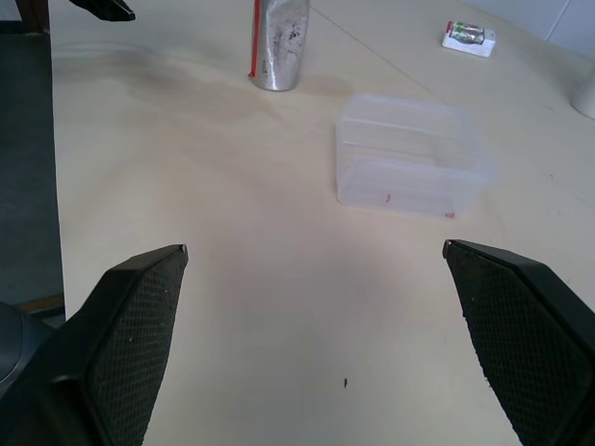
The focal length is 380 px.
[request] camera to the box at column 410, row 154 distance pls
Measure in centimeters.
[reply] 34.4
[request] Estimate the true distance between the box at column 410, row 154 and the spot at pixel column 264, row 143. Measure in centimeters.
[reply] 13.2
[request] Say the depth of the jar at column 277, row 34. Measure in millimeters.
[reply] 348
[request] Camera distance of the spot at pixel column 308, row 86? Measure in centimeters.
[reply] 41.5
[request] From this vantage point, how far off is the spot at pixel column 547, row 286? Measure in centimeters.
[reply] 7.1
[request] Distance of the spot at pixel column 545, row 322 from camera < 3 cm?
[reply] No
